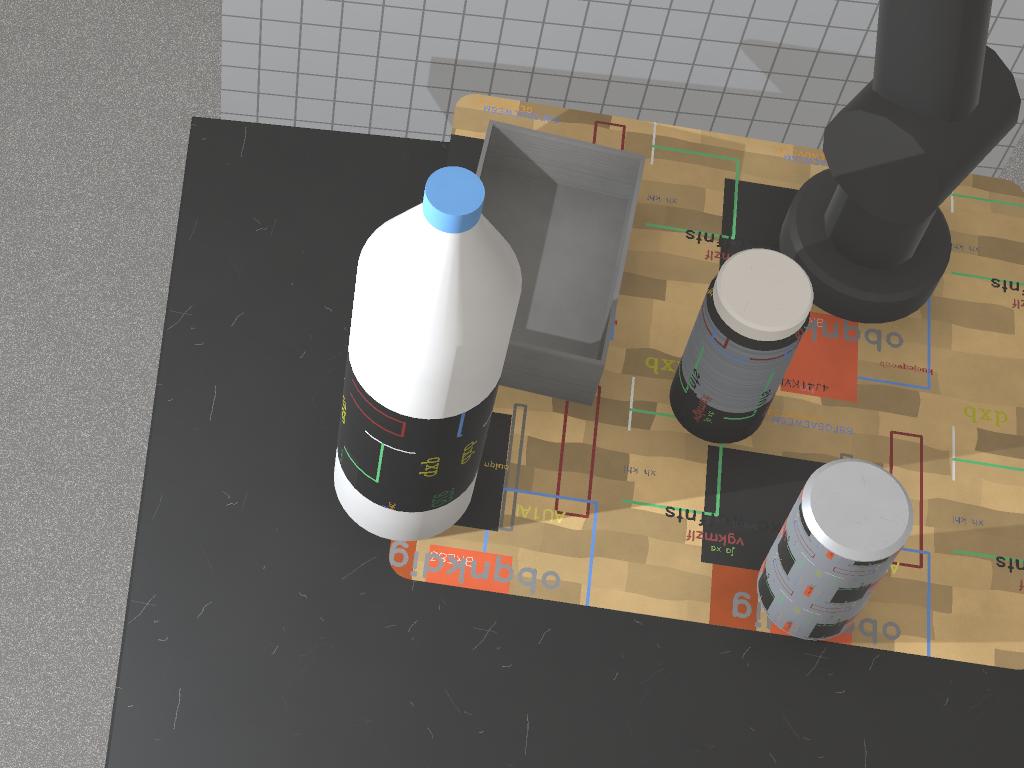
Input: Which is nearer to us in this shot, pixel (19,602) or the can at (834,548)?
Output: the can at (834,548)
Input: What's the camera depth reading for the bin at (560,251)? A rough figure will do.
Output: 5ft
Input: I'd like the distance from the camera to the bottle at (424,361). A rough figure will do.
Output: 4ft
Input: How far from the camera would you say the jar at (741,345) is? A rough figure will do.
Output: 4ft
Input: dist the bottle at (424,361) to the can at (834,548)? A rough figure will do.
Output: 1ft
